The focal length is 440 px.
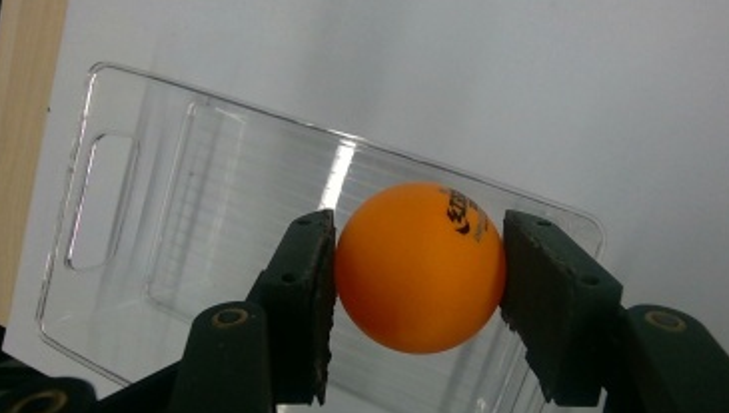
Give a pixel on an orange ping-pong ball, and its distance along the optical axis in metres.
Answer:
[420, 268], 0.079 metres

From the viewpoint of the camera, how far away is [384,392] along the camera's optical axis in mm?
275

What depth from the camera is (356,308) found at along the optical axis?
0.280ft

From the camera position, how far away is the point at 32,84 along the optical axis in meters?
0.37

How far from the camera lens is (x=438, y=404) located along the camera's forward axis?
0.26 m

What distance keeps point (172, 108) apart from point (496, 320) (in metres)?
0.26

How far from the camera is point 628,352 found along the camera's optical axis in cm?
6.1

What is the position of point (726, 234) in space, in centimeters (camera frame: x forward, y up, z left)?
(21.6, -1.5, -18.8)

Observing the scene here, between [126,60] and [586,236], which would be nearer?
[586,236]

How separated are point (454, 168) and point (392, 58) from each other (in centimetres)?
7.7

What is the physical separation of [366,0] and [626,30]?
0.486ft

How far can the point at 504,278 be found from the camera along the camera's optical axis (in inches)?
3.48

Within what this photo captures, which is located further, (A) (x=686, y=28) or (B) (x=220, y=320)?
(A) (x=686, y=28)

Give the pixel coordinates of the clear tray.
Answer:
[138, 218]

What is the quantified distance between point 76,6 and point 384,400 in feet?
1.20

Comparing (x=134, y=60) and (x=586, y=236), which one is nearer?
(x=586, y=236)

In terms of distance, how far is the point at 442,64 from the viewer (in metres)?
0.26

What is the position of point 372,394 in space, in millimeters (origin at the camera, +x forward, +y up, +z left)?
(278, -122, -5)

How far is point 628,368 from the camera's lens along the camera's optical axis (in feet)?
0.20
